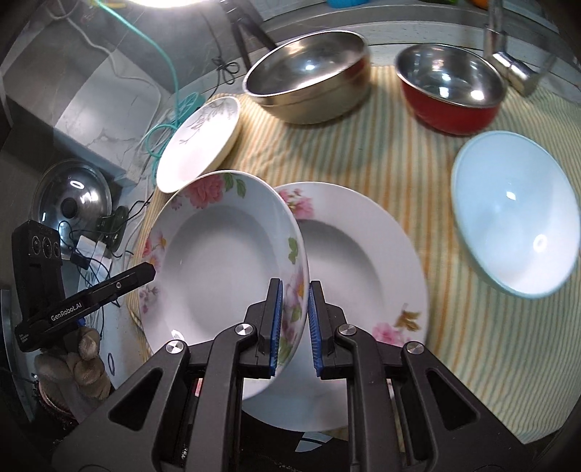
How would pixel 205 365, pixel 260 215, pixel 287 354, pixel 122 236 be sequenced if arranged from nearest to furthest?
pixel 205 365, pixel 287 354, pixel 260 215, pixel 122 236

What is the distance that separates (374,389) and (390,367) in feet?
0.059

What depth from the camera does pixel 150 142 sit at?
0.521 meters

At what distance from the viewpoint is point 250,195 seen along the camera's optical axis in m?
0.157

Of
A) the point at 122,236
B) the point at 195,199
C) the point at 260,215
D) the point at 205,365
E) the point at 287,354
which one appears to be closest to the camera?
the point at 205,365

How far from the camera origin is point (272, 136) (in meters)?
0.257

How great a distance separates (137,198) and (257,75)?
0.447m

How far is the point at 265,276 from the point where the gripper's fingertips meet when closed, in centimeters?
3.0

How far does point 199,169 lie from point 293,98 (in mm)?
195

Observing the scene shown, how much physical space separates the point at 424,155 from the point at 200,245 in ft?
0.706

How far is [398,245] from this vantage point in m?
0.136

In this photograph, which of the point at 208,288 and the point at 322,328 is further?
the point at 208,288

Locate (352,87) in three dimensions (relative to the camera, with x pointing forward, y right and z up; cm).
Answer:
(16.8, 5.5, 12.9)

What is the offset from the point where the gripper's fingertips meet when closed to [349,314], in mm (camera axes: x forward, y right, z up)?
(18, 40, -23)

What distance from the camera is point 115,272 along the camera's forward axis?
423mm

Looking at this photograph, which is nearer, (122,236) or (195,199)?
(195,199)

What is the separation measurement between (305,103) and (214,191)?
0.362 ft

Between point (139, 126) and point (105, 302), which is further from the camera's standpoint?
point (139, 126)

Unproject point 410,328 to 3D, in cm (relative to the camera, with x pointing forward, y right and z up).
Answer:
(11.5, 7.3, -6.1)

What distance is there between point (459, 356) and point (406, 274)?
0.273 ft

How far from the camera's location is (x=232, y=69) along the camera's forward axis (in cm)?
35.5

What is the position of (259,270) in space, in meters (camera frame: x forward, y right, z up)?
(0.156, -0.023, -0.029)

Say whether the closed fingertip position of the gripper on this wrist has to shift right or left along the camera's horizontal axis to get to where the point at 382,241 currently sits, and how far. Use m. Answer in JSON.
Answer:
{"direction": "right", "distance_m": 0.060}

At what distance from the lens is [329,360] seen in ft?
0.218

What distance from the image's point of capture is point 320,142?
221 mm

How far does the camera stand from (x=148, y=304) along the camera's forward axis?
0.173 metres

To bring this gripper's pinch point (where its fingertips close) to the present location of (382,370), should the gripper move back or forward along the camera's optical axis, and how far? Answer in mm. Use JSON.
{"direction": "back", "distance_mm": 74}
